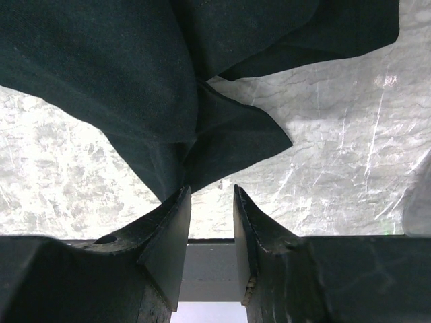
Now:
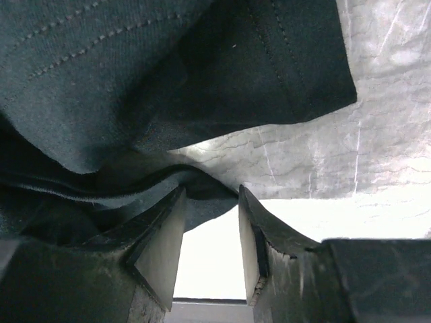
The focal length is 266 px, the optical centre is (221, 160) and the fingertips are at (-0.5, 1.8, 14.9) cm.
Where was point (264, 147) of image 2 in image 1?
[317, 84]
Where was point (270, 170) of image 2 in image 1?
[317, 105]
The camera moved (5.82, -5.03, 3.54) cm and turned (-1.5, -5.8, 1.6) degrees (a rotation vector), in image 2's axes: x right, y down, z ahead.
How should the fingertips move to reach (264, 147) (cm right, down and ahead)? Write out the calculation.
Same point in image 1: (317, 84)
Lens distortion: small
With the camera's turn undone = (317, 84) rotated by (1.5, 5.8, -1.6) degrees = (347, 70)
Shift in x = 347 - 264 = 83 px
Pixels from centre = 347 - 221 = 126 px
Depth = (focal length * move right - pixels from centre * move ahead) / shift = (266 * 5.82 - 126 * 3.54) / 83 = (1548.12 - 446.04) / 83 = 1102.08 / 83 = 13.3 cm
Right of the camera = (x - centre x) * depth / focal length = (264 - 221) * 13.3 / 266 = 2.1 cm
Down from the camera = (y - centre y) * depth / focal length = (147 - 160) * 13.3 / 266 = -0.7 cm
From the fingertips = (right, down, depth) - fingertips = (2.1, -0.7, 13.3) - (-0.5, 1.8, 14.9) = (2.6, -2.5, -1.6) cm
If I closed now, would that point be between the fingertips? no
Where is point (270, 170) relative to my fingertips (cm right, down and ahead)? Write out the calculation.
Same point in image 1: (317, 105)
Lens distortion: small
With the camera's turn undone = (317, 105) rotated by (1.5, 5.8, -1.6) degrees = (348, 92)
Shift in x = 348 - 270 = 78 px
Pixels from centre = 348 - 221 = 127 px
Depth = (focal length * move right - pixels from centre * move ahead) / shift = (266 * 5.82 - 127 * 3.54) / 78 = (1548.12 - 449.58) / 78 = 1098.54 / 78 = 14.1 cm
Right of the camera = (x - centre x) * depth / focal length = (270 - 221) * 14.1 / 266 = 2.6 cm
Down from the camera = (y - centre y) * depth / focal length = (170 - 160) * 14.1 / 266 = 0.5 cm
From the fingertips = (right, down, depth) - fingertips = (2.6, 0.5, 14.1) - (-0.5, 1.8, 14.9) = (3.1, -1.3, -0.8) cm
If I closed now, would that point be between the fingertips? maybe
